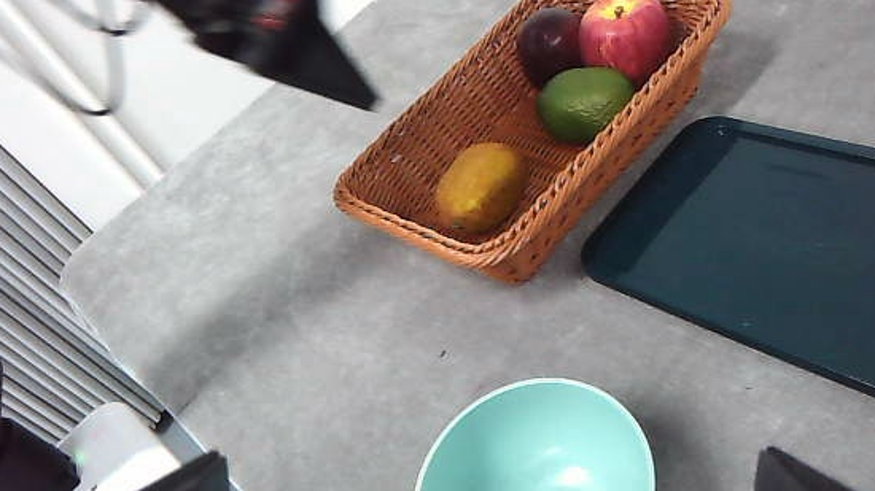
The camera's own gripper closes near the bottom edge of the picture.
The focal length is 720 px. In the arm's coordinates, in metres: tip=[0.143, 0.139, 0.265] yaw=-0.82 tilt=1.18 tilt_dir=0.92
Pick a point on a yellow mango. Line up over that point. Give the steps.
Yellow mango: at (479, 185)
Where the gripper would land: below the picture
Error right in the picture ≈ -0.082 m
Error up in the picture ≈ 0.346 m
Picture right, in the arm's axes = (cos(yaw), sin(yaw)) = (cos(-0.82), sin(-0.82)) = (0.682, -0.731)
Picture up, in the arm's axes = (-sin(yaw), cos(yaw)) = (0.731, 0.682)
Move = error right × picture right + error up × picture up = -0.082 × (0.682, -0.731) + 0.346 × (0.731, 0.682) = (0.197, 0.296) m
New position = tip + move = (0.143, 0.139) + (0.197, 0.296) = (0.340, 0.435) m
Length of the move = √(0.197² + 0.296²) = 0.356 m
Already lined up (within 0.02 m)? 0.356 ≥ 0.02, so no
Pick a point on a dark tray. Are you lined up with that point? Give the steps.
Dark tray: at (813, 261)
Where the gripper would land: below the picture
Error right in the picture ≈ 0.108 m
Error up in the picture ≈ 0.246 m
Picture right, in the arm's axes = (cos(yaw), sin(yaw)) = (cos(-0.82), sin(-0.82)) = (0.682, -0.731)
Picture up, in the arm's axes = (-sin(yaw), cos(yaw)) = (0.731, 0.682)
Move = error right × picture right + error up × picture up = 0.108 × (0.682, -0.731) + 0.246 × (0.731, 0.682) = (0.253, 0.089) m
New position = tip + move = (0.143, 0.139) + (0.253, 0.089) = (0.396, 0.228) m
Length of the move = √(0.253² + 0.089²) = 0.268 m
Lined up (within 0.02 m)? 0.268 ≥ 0.02, so no
